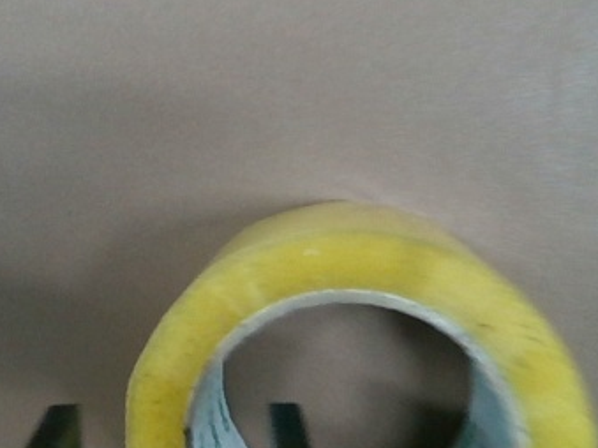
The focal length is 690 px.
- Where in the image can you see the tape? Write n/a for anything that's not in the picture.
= (x=182, y=433)
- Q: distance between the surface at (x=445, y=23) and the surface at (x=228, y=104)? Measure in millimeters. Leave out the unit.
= 66
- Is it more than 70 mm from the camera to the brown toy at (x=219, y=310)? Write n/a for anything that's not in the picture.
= n/a
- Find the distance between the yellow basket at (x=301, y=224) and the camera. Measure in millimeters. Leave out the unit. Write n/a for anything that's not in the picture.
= n/a
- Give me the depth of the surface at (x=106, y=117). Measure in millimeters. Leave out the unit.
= 204
